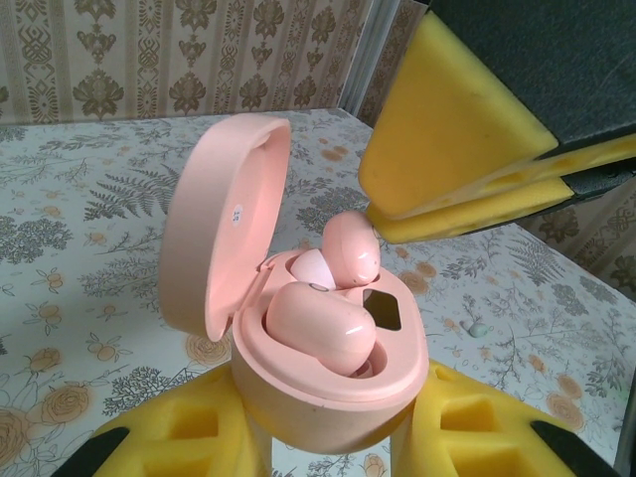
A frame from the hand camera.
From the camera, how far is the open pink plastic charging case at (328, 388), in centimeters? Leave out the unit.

6.5

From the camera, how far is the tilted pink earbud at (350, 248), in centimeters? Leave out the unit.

9.7

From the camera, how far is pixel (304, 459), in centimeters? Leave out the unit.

28.0

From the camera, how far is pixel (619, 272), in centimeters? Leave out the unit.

67.2

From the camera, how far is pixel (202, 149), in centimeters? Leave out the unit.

7.3

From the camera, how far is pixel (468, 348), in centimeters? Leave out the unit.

42.1

